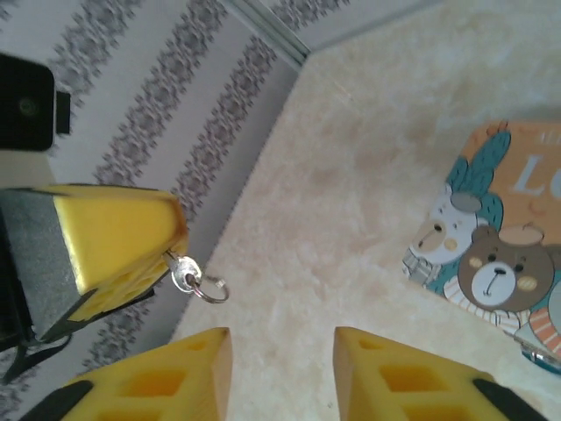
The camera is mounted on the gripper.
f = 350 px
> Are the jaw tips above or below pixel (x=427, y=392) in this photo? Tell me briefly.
The jaw tips appear above pixel (x=427, y=392) in the photo.
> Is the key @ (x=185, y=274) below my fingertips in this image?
No.
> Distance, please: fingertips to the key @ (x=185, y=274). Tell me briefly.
It's 5.2 centimetres.
